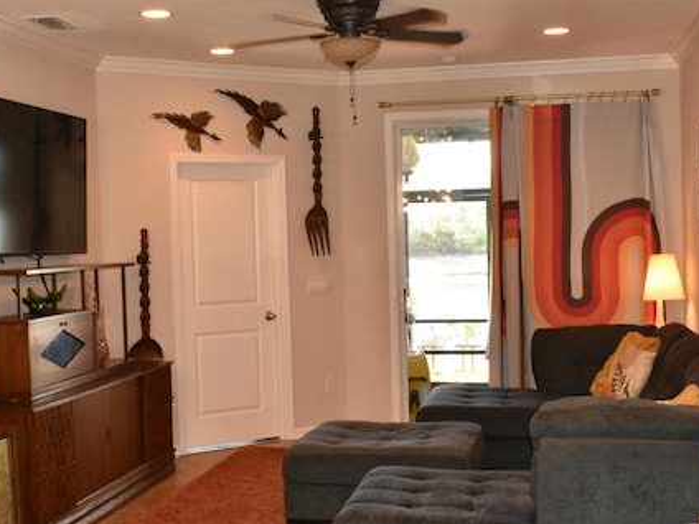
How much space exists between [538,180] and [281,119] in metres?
1.83

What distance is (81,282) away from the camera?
20.6 feet

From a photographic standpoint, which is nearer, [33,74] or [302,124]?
[33,74]

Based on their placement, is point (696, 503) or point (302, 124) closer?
point (696, 503)

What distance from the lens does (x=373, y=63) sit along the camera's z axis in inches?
289

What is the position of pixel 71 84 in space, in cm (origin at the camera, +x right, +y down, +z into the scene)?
(-166, -106, 644)

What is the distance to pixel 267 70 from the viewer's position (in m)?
7.40

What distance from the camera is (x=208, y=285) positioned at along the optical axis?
7.34m

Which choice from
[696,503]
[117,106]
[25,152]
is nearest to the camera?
[696,503]

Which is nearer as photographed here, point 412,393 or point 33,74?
point 33,74

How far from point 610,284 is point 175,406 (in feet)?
10.0

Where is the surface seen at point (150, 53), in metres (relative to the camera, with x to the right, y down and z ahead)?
(-1.23, -1.29, 6.70)

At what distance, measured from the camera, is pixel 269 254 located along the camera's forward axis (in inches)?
298

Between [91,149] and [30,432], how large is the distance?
2.41 m

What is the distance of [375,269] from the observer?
25.5 feet

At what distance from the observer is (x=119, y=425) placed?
586 cm

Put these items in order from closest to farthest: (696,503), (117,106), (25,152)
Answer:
(696,503) → (25,152) → (117,106)

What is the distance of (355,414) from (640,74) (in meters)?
3.10

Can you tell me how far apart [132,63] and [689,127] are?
352 cm

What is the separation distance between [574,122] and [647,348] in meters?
2.22

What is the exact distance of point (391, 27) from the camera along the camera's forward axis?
505cm

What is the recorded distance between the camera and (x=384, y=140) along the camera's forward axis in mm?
7707

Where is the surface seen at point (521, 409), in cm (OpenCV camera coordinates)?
(93, 80, 581)
